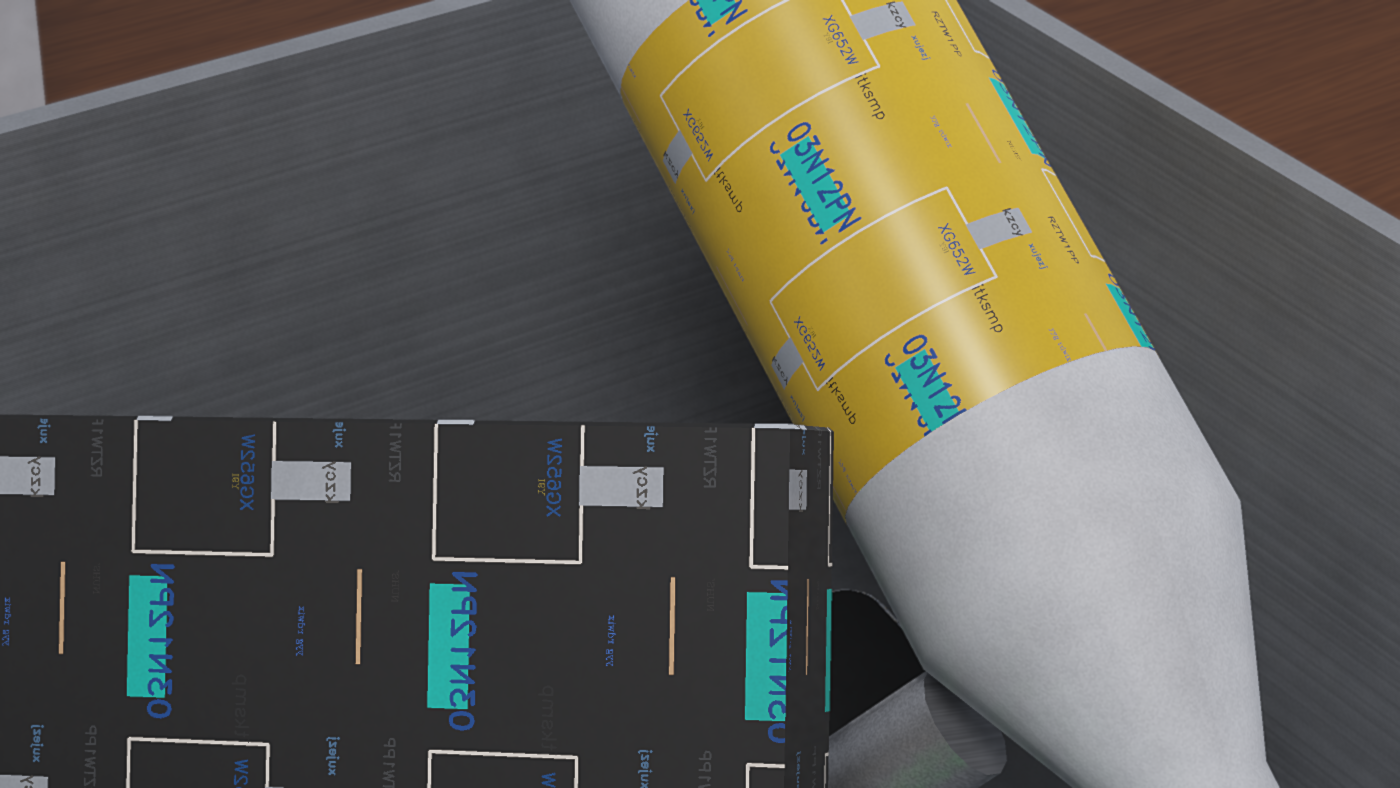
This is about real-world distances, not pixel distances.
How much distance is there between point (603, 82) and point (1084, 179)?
0.429ft

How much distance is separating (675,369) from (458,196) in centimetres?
10.1

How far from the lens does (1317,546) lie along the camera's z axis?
82.3cm

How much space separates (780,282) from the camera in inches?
28.83

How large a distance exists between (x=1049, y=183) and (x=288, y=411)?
0.241 meters

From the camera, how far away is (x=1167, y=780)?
0.704 m

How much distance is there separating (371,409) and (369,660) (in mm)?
237

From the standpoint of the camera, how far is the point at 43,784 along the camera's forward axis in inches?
27.35

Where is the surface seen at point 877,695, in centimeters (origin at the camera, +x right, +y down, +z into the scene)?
(4.6, 7.7, 88.8)

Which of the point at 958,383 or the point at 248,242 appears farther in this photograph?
the point at 248,242

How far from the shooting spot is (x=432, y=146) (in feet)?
2.882

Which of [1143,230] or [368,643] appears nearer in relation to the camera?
[368,643]

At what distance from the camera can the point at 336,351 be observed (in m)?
0.891

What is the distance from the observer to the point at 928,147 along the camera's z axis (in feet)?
2.382

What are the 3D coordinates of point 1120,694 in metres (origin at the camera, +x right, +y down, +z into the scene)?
(0.085, 0.061, 0.702)

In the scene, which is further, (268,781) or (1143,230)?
(1143,230)

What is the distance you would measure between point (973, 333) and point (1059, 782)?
0.645 feet

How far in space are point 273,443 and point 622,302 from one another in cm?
26.7

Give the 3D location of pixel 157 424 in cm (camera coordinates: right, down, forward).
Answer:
(-10.8, 0.6, 69.0)

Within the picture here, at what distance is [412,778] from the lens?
67.2 centimetres

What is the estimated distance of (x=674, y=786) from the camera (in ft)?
2.155
